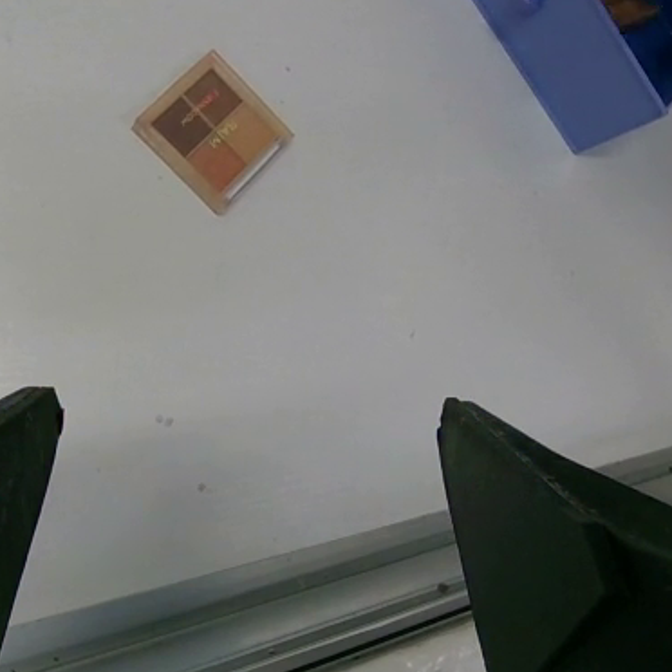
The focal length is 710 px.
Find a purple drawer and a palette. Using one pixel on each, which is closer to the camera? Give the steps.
Purple drawer: at (604, 80), depth: about 46.2 cm
Palette: at (210, 129), depth: about 39.6 cm
Depths: 39.6 < 46.2
Closer to the camera: palette
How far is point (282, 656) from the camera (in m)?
0.383
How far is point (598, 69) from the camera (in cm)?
46.0
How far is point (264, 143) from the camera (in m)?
0.409
